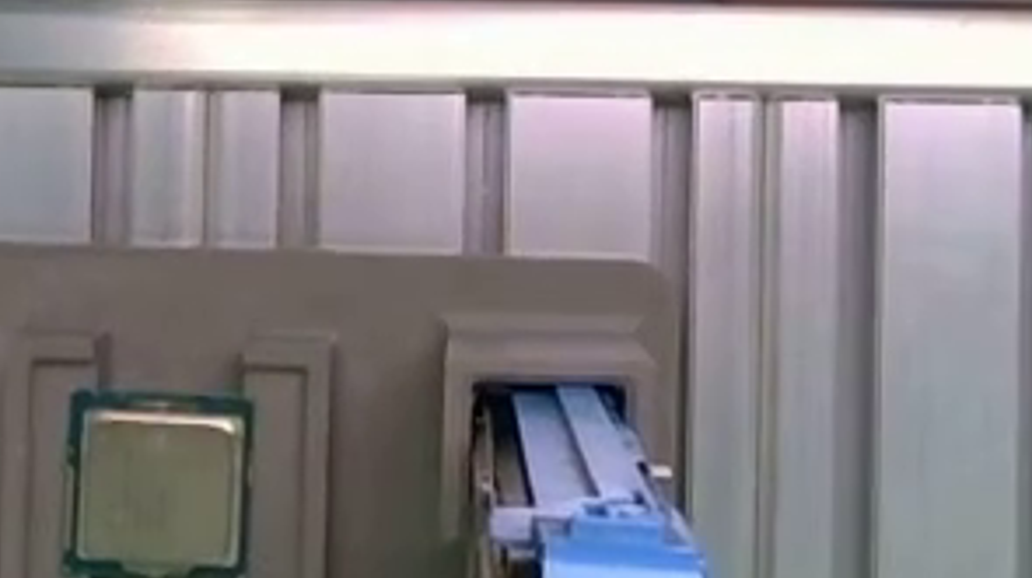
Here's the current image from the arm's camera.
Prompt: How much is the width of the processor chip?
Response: 3.5 centimeters

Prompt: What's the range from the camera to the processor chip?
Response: 27.2 centimeters

